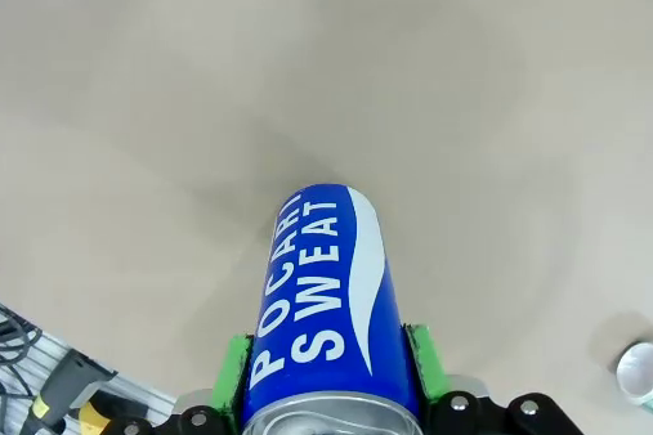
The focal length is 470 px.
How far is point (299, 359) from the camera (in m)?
0.122
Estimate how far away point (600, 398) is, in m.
0.339
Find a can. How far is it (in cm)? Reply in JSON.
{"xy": [331, 399], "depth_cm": 11.0}
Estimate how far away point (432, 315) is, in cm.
27.4
